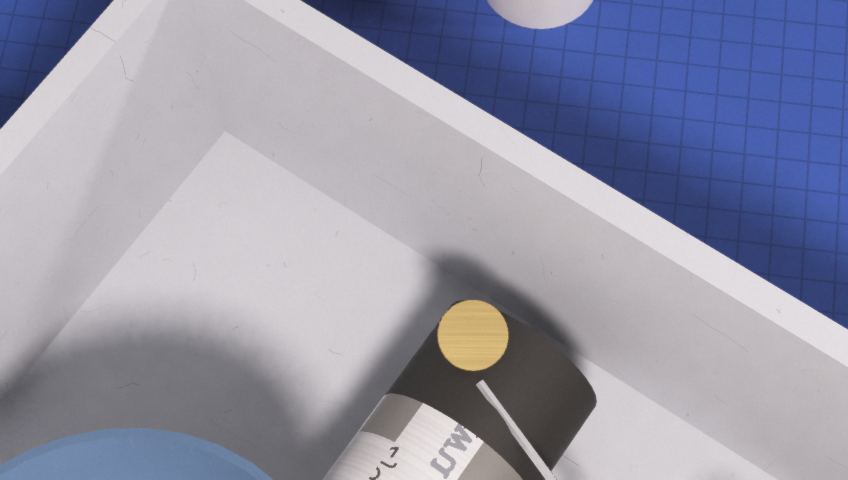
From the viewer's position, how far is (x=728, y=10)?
0.70 meters

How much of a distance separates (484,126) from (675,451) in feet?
0.50

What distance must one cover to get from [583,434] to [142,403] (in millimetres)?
157

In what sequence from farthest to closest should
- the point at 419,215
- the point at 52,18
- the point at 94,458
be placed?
the point at 52,18
the point at 419,215
the point at 94,458

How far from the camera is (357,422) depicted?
0.63 m

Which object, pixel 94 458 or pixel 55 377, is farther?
pixel 55 377

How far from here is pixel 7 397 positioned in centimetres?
63.7

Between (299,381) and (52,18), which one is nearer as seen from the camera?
(299,381)

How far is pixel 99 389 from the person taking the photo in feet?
2.09

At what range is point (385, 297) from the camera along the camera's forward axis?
2.134ft

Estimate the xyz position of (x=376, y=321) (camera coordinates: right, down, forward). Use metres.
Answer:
(-0.017, 0.030, 0.647)

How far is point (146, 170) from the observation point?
0.64 metres

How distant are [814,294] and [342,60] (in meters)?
0.21

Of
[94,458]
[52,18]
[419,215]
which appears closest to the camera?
[94,458]

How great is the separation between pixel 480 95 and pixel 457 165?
0.403ft

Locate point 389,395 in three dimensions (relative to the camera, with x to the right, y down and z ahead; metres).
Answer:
(-0.011, 0.051, 0.588)

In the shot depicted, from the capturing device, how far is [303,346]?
64.3 centimetres

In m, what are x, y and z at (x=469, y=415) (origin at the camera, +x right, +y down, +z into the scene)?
(0.014, 0.056, 0.569)

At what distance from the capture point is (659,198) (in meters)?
0.67

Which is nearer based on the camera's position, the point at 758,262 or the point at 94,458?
the point at 94,458

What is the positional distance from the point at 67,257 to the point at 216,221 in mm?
67

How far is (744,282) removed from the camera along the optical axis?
525mm

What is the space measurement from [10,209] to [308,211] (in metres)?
0.14
